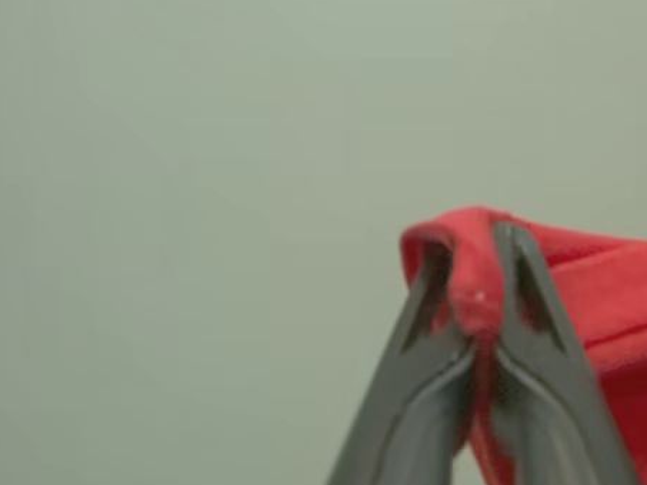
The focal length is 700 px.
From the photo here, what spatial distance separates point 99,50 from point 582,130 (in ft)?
1.344

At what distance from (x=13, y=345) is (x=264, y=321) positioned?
20.9cm

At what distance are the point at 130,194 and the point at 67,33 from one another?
14.5 cm

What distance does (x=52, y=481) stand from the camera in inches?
24.79

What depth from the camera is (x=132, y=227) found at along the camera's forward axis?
24.20 inches

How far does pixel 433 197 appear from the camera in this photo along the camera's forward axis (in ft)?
1.888

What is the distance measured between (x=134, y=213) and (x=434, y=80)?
273 mm

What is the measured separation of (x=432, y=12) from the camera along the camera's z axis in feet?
1.879

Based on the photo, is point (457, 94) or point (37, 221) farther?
point (37, 221)

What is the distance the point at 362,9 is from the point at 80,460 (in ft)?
1.454

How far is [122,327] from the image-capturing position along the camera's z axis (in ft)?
2.029

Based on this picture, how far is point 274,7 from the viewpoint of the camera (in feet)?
1.941

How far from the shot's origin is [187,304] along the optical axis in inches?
24.03

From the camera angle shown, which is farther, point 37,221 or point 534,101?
point 37,221

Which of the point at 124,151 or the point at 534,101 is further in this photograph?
the point at 124,151

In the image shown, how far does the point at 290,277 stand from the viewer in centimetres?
59.7

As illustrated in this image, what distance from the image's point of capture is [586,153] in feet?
1.828

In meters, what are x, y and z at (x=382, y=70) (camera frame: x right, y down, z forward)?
(0.049, -0.145, 0.581)

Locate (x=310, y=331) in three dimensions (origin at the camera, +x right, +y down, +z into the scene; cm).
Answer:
(-0.9, 7.4, 59.6)

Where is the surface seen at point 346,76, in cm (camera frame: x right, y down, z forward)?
(2.0, -14.1, 58.5)

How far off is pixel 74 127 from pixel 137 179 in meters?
0.068
